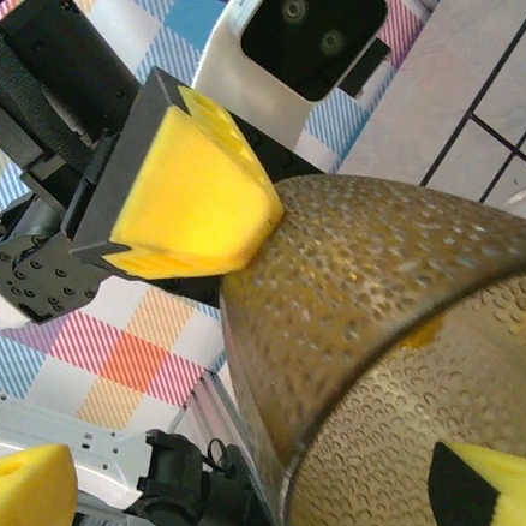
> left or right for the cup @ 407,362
right
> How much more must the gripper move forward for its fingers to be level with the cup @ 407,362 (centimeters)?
3.3 cm
